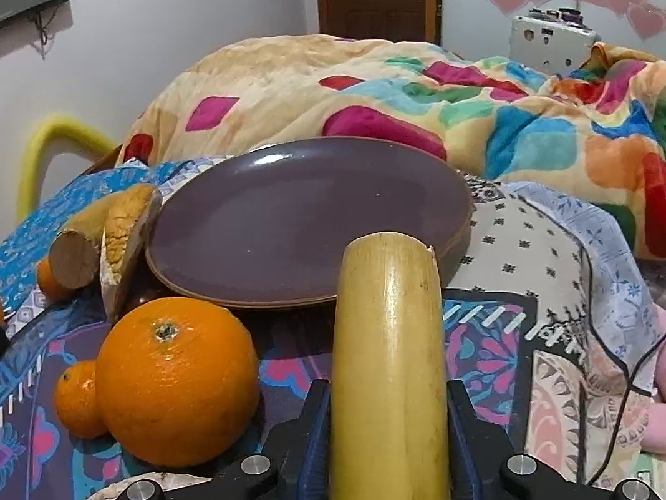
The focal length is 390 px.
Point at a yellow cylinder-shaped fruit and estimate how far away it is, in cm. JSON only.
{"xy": [389, 455], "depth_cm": 8.8}
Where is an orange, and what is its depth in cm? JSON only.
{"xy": [178, 379], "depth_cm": 10.1}
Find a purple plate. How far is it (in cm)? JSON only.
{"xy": [261, 230], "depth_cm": 22.0}
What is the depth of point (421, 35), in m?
2.091
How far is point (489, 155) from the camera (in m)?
0.441
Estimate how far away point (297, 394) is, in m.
0.144
